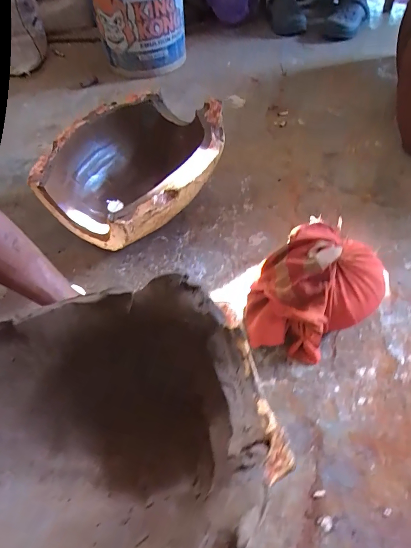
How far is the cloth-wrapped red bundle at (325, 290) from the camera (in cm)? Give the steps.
Edges: (358, 241), (253, 348)
Physical span ≈ 22.8 cm
Span in the image = √((358 - 253)² + (348 - 241)²) = 150 px
Focal length ≈ 340 px
Distance = focal length × physical span / span in the image = 340 × 22.8 / 150 = 51.7 cm
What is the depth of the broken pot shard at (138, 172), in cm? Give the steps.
Edges: (79, 238), (218, 100)
Physical span ≈ 38.6 cm
Span in the image = √((218 - 79)² + (238 - 100)²) = 196 px
Distance = focal length × physical span / span in the image = 340 × 38.6 / 196 = 67.0 cm
